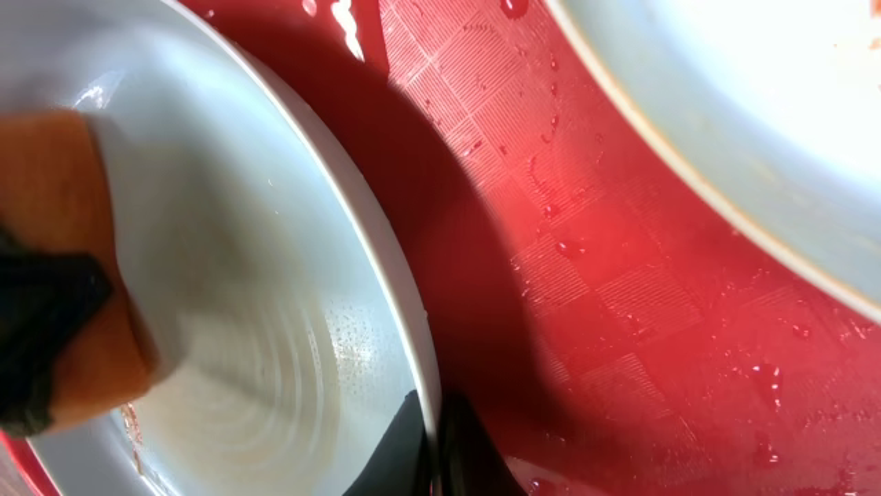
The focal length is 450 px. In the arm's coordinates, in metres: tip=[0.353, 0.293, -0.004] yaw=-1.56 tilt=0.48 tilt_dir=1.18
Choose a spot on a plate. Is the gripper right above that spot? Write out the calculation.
Plate: pixel (264, 267)
Where the gripper would land: (444, 400)
Error right in the picture ≈ -0.049 m
Error up in the picture ≈ 0.025 m
Picture right, in the arm's axes = (cos(yaw), sin(yaw)) = (cos(-1.56), sin(-1.56)) = (0.011, -1.000)
Picture up, in the arm's axes = (-sin(yaw), cos(yaw)) = (1.000, 0.011)
Move = error right × picture right + error up × picture up = -0.049 × (0.011, -1.000) + 0.025 × (1.000, 0.011) = (0.024, 0.049) m
New position = tip + move = (0.353, 0.293) + (0.024, 0.049) = (0.377, 0.342) m
Length of the move = √(0.024² + 0.049²) = 0.055 m
Lined up (within 0.02 m)? 0.055 ≥ 0.02, so no
